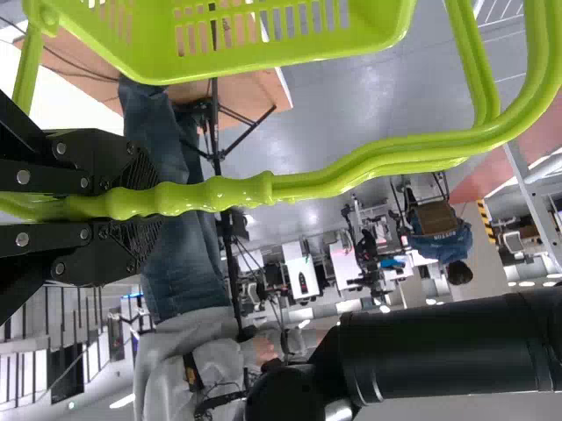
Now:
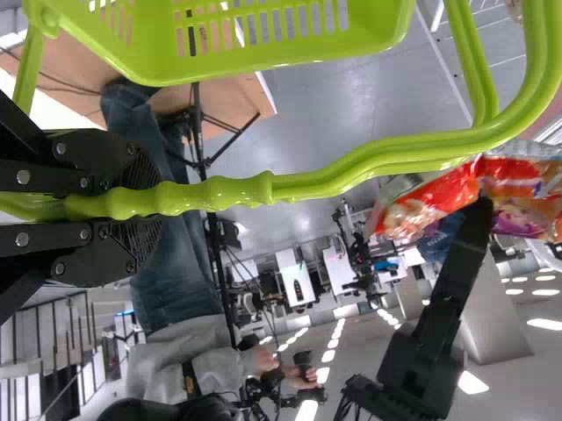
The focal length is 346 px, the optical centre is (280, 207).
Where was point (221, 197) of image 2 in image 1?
moved
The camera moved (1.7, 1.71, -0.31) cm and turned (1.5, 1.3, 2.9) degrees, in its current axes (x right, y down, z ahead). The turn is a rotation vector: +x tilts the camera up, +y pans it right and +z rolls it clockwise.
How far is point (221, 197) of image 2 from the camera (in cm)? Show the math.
Match in image 1: it moved, so can't triangulate
Estimated depth ≈ 14.0 cm
